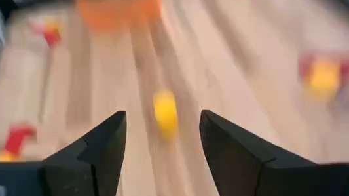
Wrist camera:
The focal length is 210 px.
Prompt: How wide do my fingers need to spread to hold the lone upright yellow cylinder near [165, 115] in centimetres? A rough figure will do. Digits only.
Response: 3

